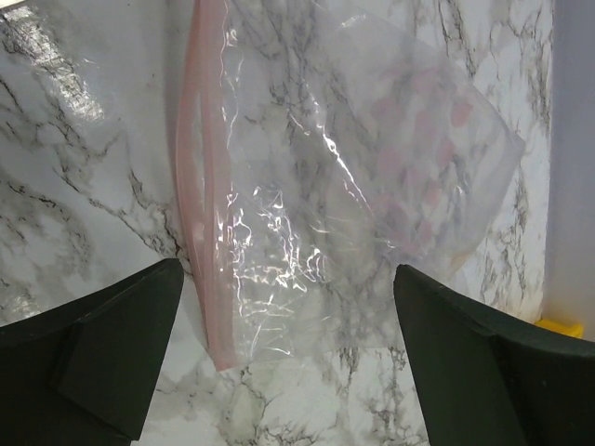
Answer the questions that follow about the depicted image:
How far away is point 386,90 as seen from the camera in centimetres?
28.3

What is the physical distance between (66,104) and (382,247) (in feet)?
0.857

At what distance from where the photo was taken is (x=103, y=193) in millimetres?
185

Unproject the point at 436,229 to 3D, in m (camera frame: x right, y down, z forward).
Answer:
(0.144, 0.003, 0.383)

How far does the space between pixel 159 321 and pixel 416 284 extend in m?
0.089

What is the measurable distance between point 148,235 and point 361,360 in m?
0.253

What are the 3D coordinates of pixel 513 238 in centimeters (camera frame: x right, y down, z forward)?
(30.3, 1.5, 51.2)

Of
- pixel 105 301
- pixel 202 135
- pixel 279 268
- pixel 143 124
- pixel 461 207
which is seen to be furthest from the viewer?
pixel 461 207

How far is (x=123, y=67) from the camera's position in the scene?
0.574ft

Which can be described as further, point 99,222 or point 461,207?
point 461,207

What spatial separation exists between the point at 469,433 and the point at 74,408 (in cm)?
8.9

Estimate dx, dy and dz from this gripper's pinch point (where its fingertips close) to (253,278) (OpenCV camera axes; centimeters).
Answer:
(-2.6, 1.7, 10.8)

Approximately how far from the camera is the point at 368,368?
379 mm

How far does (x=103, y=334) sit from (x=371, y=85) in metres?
0.249

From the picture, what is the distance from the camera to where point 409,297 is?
4.96 inches

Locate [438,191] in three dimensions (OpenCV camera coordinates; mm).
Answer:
(139, -36, 365)

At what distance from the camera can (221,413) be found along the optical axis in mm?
275

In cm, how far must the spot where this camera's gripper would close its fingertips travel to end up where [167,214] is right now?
9.5

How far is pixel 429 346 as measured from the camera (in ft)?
0.350

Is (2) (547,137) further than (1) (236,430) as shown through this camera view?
Yes

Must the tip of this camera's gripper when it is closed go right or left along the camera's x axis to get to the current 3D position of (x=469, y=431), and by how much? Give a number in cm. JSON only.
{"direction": "right", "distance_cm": 4.5}

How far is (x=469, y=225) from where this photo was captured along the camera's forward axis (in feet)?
1.381

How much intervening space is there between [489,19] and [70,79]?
355 millimetres

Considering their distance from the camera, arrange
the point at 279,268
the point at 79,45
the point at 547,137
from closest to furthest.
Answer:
1. the point at 79,45
2. the point at 279,268
3. the point at 547,137

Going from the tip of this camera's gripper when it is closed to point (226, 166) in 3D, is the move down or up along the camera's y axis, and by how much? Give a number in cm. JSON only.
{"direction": "up", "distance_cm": 5.6}

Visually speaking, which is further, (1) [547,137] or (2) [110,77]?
(1) [547,137]

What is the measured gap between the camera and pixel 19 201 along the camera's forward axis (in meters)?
0.165
